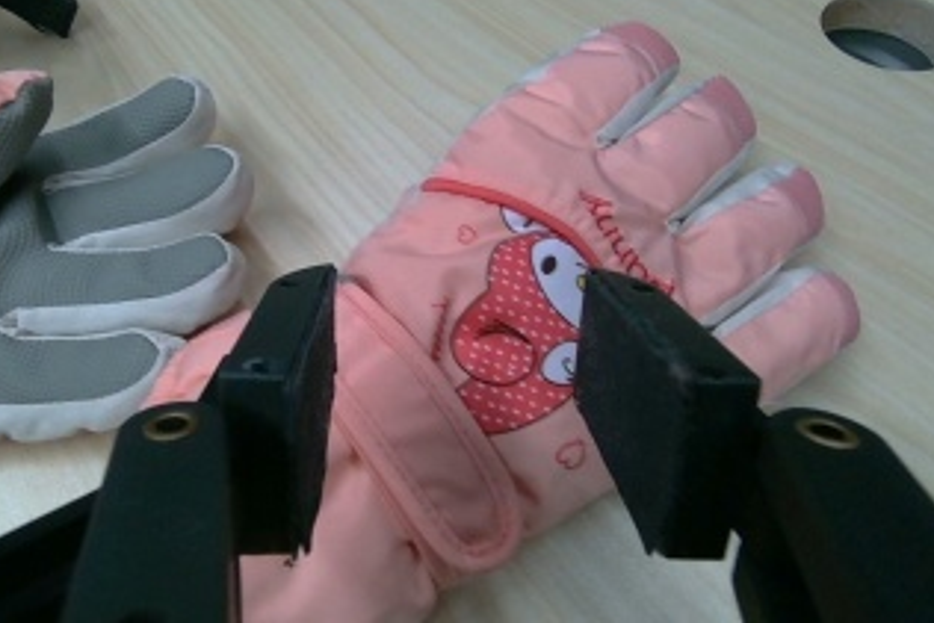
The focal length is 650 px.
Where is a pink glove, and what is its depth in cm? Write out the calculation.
Position in the image: (577, 184)
Edge pixels: (402, 208), (596, 498)
Span in pixels = √((596 - 402)² + (498 - 208)²) = 349 px
Actual span ≈ 8.0 cm
Distance from the camera = focal length × actual span / span in pixels = 650 × 8.0 / 349 = 14.9 cm
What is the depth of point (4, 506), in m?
0.178
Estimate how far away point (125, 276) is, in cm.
18.7
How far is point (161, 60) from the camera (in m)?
0.277
